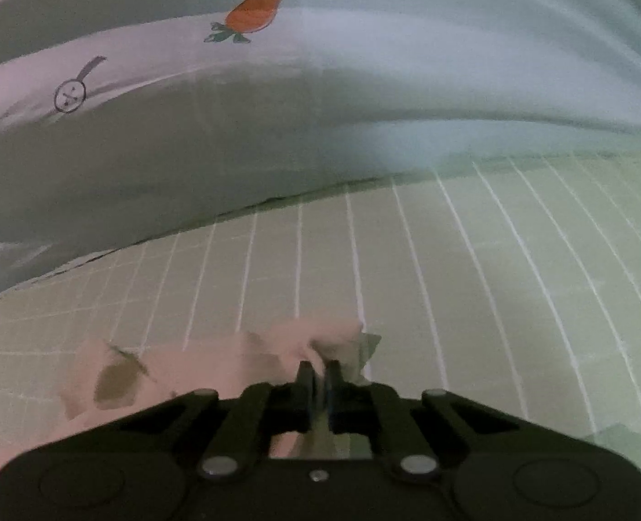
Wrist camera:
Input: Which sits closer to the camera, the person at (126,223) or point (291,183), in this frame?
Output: not in the image
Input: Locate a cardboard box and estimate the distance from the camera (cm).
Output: not in this picture
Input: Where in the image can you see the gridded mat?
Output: (406,264)
